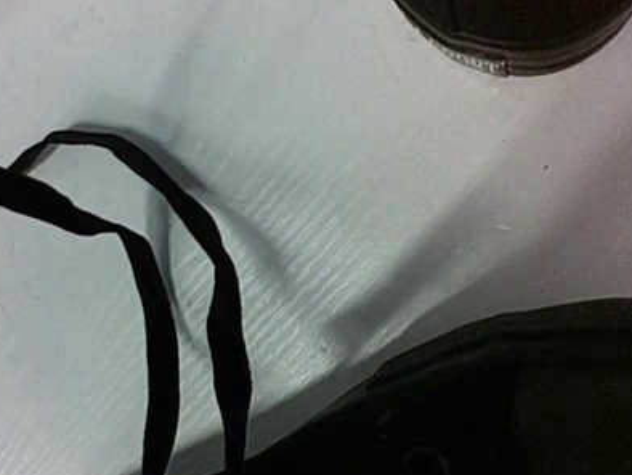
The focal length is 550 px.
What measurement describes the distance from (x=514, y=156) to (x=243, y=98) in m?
0.076

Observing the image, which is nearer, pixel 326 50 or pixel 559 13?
pixel 559 13

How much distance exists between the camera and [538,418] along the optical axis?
9.1 centimetres

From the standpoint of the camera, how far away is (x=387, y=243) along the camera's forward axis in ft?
0.466

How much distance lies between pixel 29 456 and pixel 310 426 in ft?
0.473

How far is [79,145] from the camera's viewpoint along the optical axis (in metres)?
0.174

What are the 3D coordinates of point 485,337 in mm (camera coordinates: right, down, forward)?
(34, 20, 107)

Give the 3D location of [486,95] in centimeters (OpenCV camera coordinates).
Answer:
(4.3, -3.5, 13.2)

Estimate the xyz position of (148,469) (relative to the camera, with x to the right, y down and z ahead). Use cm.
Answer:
(-5.5, 7.9, 17.0)

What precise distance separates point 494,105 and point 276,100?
0.193ft

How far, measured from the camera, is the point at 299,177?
149mm

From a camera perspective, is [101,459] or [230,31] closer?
[230,31]

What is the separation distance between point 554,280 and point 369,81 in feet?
0.226

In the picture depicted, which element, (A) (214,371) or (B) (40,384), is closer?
(A) (214,371)

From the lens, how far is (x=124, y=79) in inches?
6.57

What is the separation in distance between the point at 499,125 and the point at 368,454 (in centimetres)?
8.3

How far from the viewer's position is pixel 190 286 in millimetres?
162

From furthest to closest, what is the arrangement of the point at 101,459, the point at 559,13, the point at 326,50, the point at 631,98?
1. the point at 101,459
2. the point at 326,50
3. the point at 631,98
4. the point at 559,13

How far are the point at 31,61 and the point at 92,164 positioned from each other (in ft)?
0.176

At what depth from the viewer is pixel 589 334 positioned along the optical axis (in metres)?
0.093

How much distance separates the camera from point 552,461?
0.291ft

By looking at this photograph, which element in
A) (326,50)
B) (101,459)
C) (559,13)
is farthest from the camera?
(101,459)

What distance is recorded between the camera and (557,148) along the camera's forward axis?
0.127 metres
